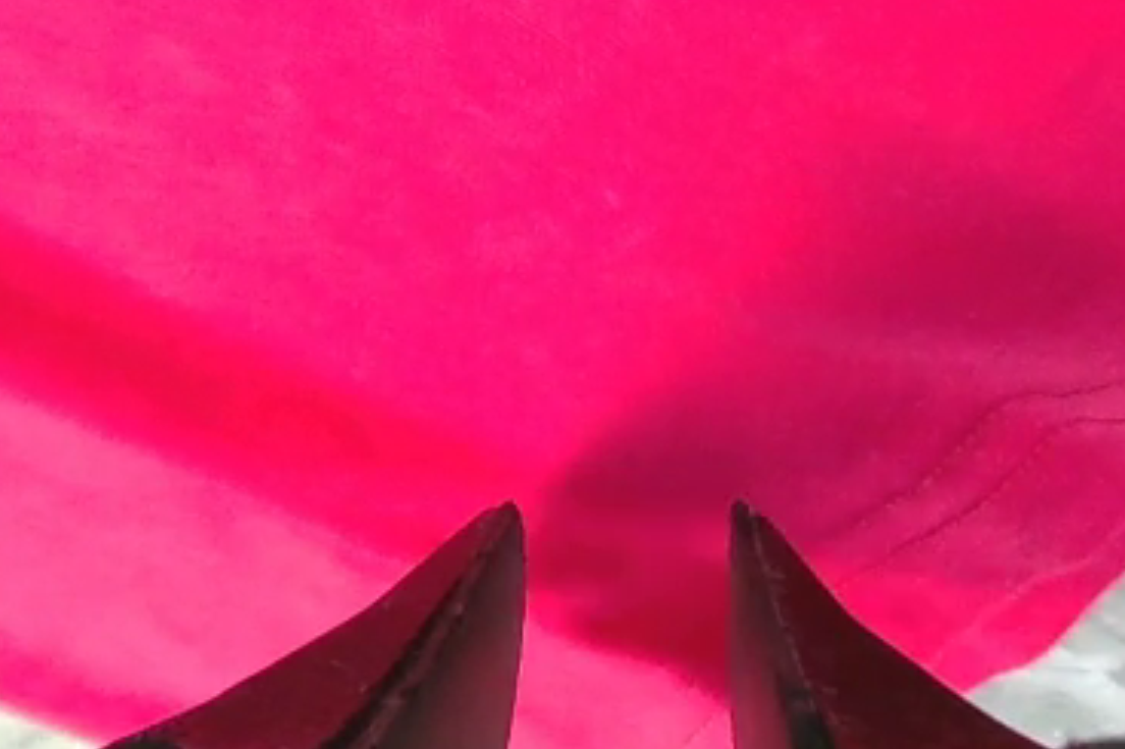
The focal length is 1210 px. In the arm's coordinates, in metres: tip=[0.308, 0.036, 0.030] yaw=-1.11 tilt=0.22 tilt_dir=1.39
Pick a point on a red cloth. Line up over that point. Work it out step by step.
Red cloth: pixel (267, 117)
Where the gripper would land: (635, 485)
Gap right in the picture ~ -0.039 m
Gap up in the picture ~ 0.050 m
Picture right, in the arm's axes = (cos(yaw), sin(yaw)) = (cos(-1.11), sin(-1.11)) = (0.445, -0.896)
Picture up, in the arm's axes = (-sin(yaw), cos(yaw)) = (0.896, 0.445)
Move = gap right * picture right + gap up * picture up = -0.039 * (0.445, -0.896) + 0.050 * (0.896, 0.445) = (0.027, 0.057) m
New position = tip + move = (0.308, 0.036) + (0.027, 0.057) = (0.335, 0.093) m
Distance to move = sqrt(0.027**2 + 0.057**2) = 0.063 m
Lined up to begin with (within 0.02 m)? 0.063 >= 0.02, so no
